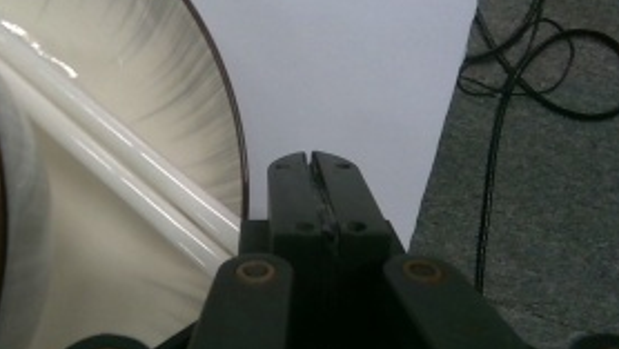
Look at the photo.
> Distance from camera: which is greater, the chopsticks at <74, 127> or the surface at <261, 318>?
chopsticks at <74, 127>
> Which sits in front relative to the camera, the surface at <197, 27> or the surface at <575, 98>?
surface at <197, 27>
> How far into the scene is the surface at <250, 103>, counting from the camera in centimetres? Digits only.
15.3
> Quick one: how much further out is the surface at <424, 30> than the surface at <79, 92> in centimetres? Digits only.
3.3
